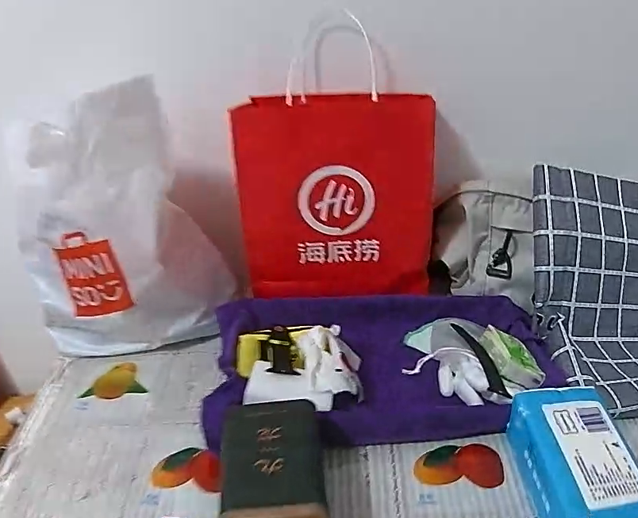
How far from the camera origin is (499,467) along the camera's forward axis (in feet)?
1.28

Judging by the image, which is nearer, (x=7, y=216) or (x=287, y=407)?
(x=287, y=407)

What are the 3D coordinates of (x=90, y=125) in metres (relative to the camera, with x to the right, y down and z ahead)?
(-0.223, -0.143, 0.433)

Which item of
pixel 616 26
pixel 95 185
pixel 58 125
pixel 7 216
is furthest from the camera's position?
pixel 7 216

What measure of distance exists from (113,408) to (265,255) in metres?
0.26

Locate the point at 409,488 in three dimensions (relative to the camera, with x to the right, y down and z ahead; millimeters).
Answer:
(77, 195, 379)

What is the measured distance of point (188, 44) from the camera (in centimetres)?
59.8

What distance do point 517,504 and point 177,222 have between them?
454 mm

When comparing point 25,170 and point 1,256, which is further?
point 1,256

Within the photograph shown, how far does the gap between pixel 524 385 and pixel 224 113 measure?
50.6cm

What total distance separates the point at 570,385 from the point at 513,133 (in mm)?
380

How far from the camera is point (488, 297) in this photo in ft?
1.95

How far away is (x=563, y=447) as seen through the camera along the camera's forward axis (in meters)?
0.33

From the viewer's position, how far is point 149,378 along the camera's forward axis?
0.54 m

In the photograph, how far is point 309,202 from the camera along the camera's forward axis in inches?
22.42

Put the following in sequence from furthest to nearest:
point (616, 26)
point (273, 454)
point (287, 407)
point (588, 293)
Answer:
point (616, 26) > point (588, 293) > point (287, 407) > point (273, 454)

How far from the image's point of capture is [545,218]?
52.7 cm

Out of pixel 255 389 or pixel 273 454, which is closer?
pixel 273 454

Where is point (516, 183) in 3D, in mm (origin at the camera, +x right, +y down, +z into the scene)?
(242, -105, 579)

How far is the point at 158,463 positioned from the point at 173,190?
1.291ft

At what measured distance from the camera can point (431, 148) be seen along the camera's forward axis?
0.54 metres

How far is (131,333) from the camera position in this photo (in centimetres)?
55.3

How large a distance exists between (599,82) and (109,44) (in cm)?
68.6
